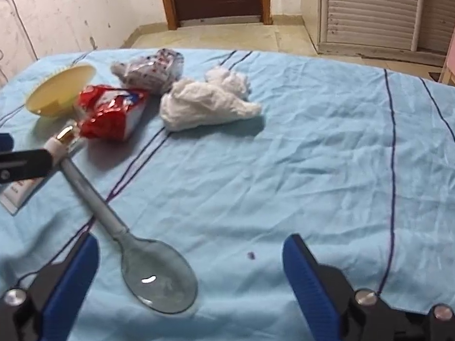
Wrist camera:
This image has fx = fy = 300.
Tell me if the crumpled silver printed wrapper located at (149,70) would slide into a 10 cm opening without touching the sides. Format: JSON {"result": true}
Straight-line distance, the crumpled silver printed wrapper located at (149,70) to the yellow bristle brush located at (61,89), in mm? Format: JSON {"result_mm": 88}
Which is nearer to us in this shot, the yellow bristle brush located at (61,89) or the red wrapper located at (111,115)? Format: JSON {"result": "red wrapper"}
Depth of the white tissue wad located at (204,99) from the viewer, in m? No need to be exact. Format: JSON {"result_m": 0.21}
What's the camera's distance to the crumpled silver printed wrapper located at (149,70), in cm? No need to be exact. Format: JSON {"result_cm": 24}
